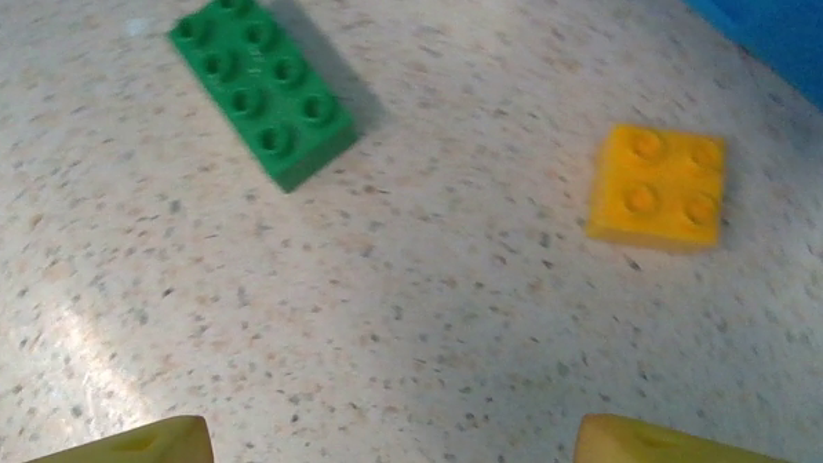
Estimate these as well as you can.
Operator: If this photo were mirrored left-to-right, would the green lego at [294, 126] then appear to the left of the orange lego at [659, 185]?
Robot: No
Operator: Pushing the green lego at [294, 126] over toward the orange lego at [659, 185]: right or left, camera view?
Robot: Right
